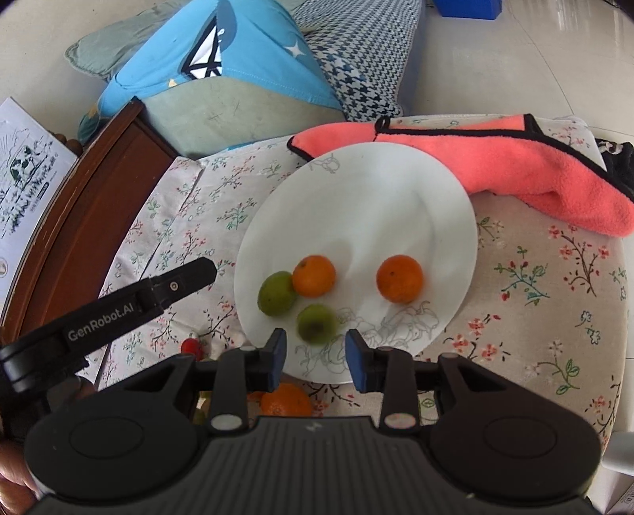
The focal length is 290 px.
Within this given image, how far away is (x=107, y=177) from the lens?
371 millimetres

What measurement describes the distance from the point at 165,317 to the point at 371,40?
2.012 feet

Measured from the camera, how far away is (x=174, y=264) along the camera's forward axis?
1.141 feet

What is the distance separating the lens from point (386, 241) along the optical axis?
212 mm

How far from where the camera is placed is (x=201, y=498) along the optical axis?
35mm

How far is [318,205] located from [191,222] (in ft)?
0.69

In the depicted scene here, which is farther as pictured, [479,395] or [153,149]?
[153,149]

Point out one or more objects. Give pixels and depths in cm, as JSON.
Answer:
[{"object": "small red fruit", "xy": [191, 346], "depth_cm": 24.9}, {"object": "green fruit", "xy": [317, 324], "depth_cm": 18.8}, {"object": "white plate", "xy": [396, 190], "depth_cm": 22.3}]

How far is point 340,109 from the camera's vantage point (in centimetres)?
36.3

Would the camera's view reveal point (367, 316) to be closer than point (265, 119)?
Yes

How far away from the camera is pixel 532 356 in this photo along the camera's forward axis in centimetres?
13.6

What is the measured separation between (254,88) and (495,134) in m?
0.29

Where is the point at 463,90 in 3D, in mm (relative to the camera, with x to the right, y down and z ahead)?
(476, -556, 715)

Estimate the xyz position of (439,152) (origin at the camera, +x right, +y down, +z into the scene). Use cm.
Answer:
(9.6, -8.7, 19.8)

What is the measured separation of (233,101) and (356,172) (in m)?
0.23

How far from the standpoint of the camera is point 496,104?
633mm

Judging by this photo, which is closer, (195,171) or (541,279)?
(541,279)

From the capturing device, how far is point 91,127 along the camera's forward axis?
18.24 inches
